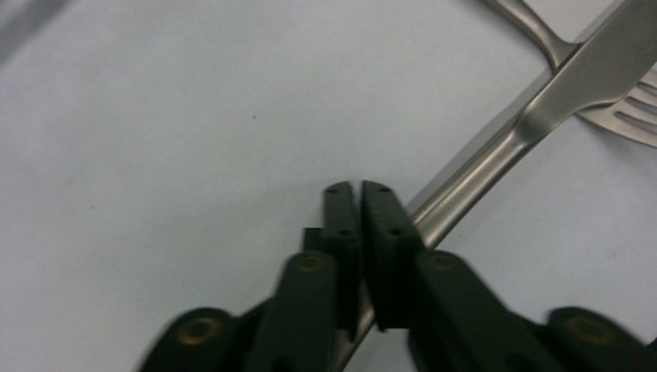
Please determine how far apart pixel <116, 320> and pixel <614, 34> are. [centimetres]
=> The straight-line distance between pixel <116, 320> and pixel <614, 34> is 18.8 cm.
How far is pixel <169, 149> from where the picture was taken? [centimetres]
=> The distance between the lens and pixel <169, 149> is 10.6 cm.
what depth is pixel <519, 72> at
[centimetres]
=> From where the picture was taken, pixel <519, 72> is about 11.0 cm away.
depth from camera for pixel <350, 160>
[centimetres]
=> The estimated depth of pixel <350, 160> from the camera is 11.0 cm.
How far back from the lens is pixel <448, 87>? [centimetres]
=> The range from the camera to pixel <448, 87> is 11.0 cm.
